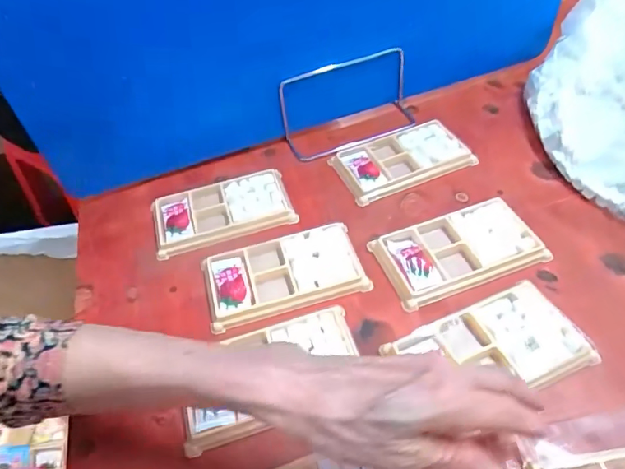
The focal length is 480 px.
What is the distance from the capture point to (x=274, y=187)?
495 mm

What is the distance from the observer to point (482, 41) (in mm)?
601

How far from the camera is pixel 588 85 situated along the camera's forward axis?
0.525 m

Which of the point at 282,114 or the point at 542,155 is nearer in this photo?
the point at 542,155

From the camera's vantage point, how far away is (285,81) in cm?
51.4

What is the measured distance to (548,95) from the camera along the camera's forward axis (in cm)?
52.8

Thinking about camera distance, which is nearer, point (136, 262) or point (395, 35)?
point (136, 262)

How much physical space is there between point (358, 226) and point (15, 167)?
1016 mm

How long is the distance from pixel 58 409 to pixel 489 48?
0.606m

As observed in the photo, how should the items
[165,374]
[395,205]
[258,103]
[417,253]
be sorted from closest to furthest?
[165,374], [417,253], [395,205], [258,103]

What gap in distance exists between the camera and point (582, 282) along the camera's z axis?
1.309 feet

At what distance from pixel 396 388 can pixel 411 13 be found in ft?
1.362

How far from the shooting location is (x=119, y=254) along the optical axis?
0.471 m

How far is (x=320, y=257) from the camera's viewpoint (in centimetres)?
42.9

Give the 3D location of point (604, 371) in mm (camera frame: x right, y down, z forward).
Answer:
(210, 99, 346)

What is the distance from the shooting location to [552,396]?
33.5 centimetres

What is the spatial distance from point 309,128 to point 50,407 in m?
0.404

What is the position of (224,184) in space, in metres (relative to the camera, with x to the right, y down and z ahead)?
(-0.092, -0.052, 0.506)

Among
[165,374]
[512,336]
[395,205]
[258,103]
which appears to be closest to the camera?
[165,374]

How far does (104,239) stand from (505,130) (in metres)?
0.453

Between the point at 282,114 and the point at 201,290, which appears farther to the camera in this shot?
the point at 282,114

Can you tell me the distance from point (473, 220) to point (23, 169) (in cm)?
108.2

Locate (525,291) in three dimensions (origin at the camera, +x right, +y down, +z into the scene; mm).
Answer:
(169, 46, 383)
